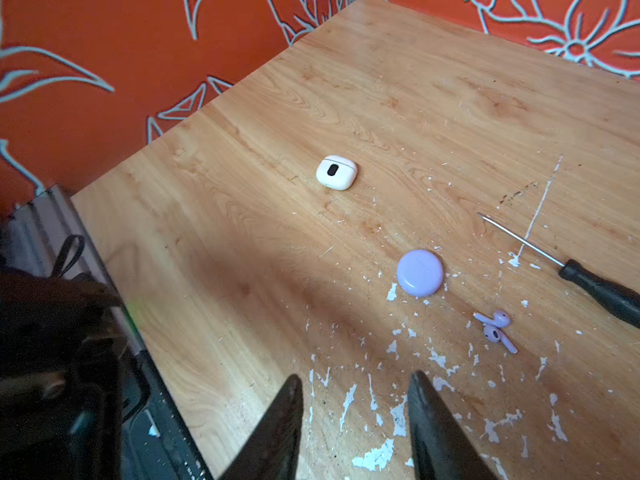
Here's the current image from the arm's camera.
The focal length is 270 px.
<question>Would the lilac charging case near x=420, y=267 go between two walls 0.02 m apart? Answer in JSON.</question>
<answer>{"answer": false}</answer>
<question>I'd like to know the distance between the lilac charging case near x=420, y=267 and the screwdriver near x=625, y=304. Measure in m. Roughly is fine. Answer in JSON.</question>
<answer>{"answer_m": 0.19}</answer>
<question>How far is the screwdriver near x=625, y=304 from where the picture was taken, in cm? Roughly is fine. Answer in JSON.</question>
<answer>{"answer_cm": 25}</answer>
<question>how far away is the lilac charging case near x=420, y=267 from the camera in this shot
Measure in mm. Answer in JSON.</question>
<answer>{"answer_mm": 291}</answer>
